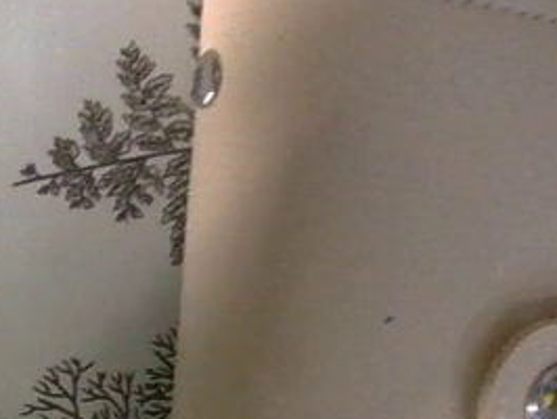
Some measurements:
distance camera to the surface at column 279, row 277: 0.10 meters
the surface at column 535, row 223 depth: 0.11 meters
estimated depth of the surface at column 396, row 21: 0.09 meters
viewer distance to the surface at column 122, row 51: 0.10 meters
